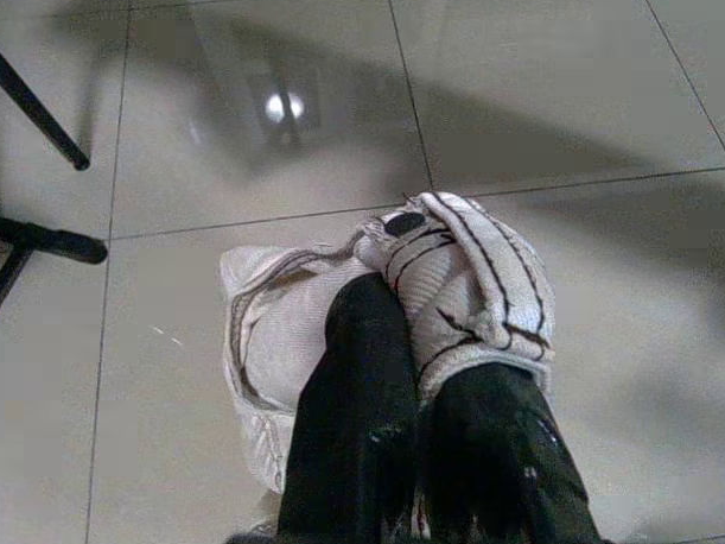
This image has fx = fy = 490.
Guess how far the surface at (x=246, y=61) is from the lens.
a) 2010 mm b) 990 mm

b) 990 mm

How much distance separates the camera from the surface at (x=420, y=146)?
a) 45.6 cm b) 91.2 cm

b) 91.2 cm

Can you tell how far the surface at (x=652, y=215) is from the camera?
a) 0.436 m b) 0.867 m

b) 0.867 m

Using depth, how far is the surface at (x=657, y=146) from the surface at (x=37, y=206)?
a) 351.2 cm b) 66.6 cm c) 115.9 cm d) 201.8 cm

c) 115.9 cm

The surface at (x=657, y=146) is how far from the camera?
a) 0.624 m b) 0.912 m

b) 0.912 m

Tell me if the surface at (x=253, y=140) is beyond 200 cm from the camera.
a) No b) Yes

a) No

